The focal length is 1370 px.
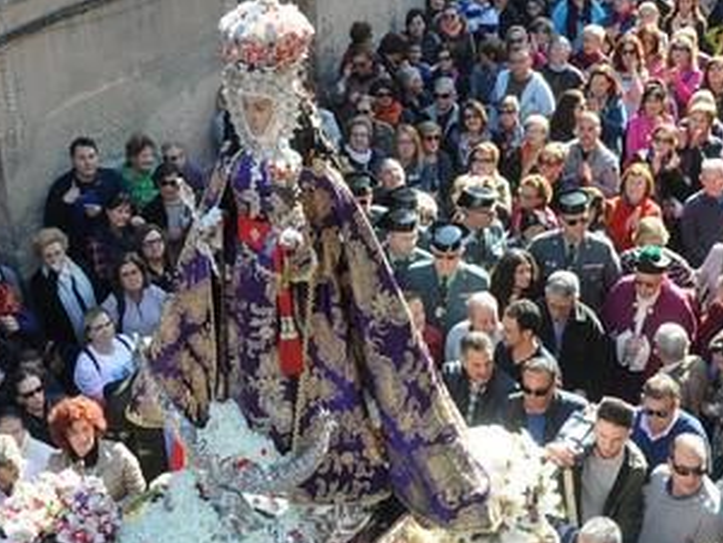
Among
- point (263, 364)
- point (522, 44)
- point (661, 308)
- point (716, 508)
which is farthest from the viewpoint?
point (522, 44)

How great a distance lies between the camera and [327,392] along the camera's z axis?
14.2 ft

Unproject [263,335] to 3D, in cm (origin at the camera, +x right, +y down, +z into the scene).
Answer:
(-31, 20, 428)

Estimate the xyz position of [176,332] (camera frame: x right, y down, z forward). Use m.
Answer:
(-0.61, 0.20, 4.47)

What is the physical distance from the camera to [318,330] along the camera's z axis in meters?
4.28

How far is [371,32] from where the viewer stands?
12533 millimetres

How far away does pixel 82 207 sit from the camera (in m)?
8.77

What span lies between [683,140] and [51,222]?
4217mm

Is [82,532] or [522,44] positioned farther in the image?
[522,44]

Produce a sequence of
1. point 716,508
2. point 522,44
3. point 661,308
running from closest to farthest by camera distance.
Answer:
point 716,508
point 661,308
point 522,44

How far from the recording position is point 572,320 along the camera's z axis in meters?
7.09

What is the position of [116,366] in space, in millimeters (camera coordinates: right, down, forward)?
(-1323, 513, 7330)

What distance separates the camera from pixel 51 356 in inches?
312

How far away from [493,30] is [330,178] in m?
8.32

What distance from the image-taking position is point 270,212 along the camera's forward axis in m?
4.09

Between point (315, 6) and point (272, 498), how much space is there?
805cm

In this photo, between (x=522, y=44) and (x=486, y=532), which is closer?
(x=486, y=532)

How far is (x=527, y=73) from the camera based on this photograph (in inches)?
412

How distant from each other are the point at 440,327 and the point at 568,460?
6.00ft

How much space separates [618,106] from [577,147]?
1.13 m

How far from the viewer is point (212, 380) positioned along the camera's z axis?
4.50 m

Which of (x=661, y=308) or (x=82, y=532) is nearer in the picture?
(x=82, y=532)

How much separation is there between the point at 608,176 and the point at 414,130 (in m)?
1.38
